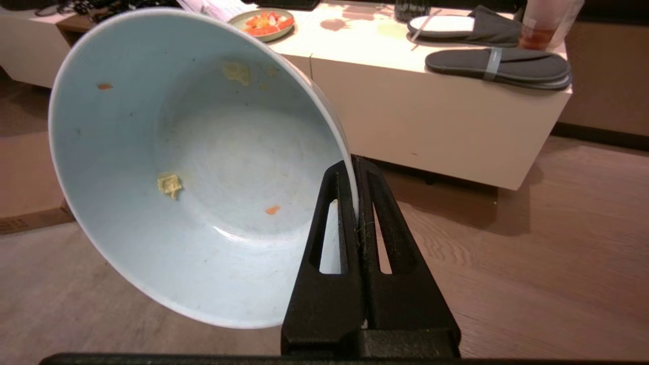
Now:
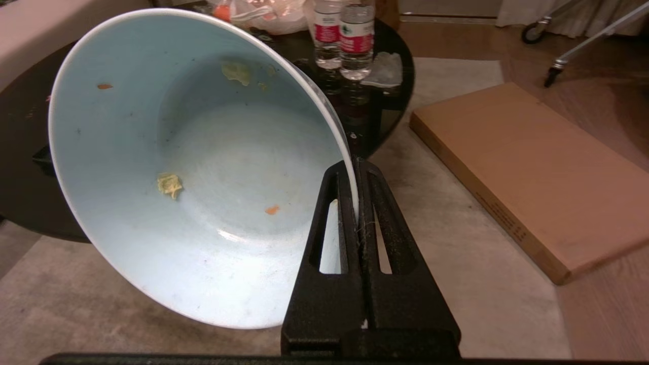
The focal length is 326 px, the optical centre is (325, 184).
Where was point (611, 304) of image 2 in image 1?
[458, 240]
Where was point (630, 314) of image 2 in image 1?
[472, 243]
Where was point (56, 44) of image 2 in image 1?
out of view
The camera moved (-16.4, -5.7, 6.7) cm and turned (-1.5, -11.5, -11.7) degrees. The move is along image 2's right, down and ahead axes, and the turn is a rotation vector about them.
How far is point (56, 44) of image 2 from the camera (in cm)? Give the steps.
In image 1: out of view, so can't triangulate
Depth ≈ 110.7 cm
